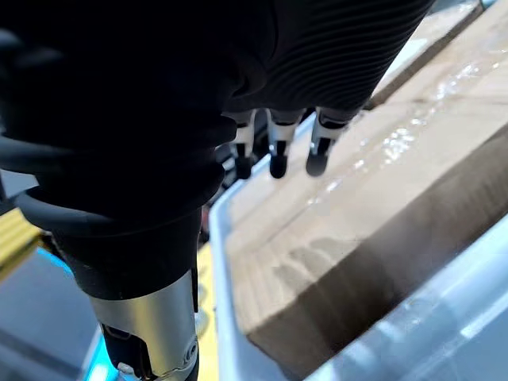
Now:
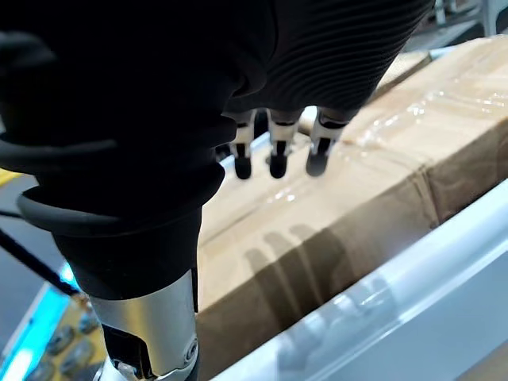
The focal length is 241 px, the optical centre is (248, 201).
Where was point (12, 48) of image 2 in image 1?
on the gripper
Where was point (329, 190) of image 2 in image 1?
[417, 148]
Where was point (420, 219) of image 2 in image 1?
out of view
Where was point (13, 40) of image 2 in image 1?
on the gripper
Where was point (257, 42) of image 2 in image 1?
on the gripper
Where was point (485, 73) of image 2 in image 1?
out of view
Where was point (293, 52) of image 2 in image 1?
on the gripper
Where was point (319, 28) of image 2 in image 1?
on the gripper
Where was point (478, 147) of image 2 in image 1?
out of view
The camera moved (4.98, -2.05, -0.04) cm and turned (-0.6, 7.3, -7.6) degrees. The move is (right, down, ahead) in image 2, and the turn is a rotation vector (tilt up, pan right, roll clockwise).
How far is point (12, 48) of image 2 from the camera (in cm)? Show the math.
Same point in image 1: it moves with the camera, so can't triangulate
Estimated depth ≈ 4.2 cm
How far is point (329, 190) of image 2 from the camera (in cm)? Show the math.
Same point in image 1: (417, 148)
Lens distortion: small
Without the rotation = (417, 148) rotated by (0.6, -7.3, 7.6) degrees = (380, 169)
Disparity in x = 380 − 329 = 51 px
Pixels from centre = 380 − 248 = 132 px
Depth = (focal length × move right − pixels from centre × move ahead) / disparity = (241 × 4.98 − 132 × (-0.04)) / 51 = (1200.18 − (-5.28)) / 51 = 1205.46 / 51 = 23.6 cm
